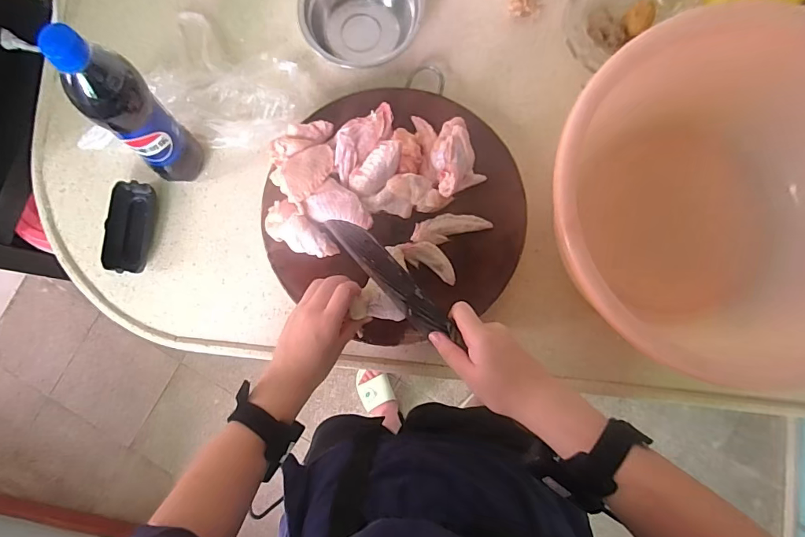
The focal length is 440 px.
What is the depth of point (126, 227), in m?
0.533
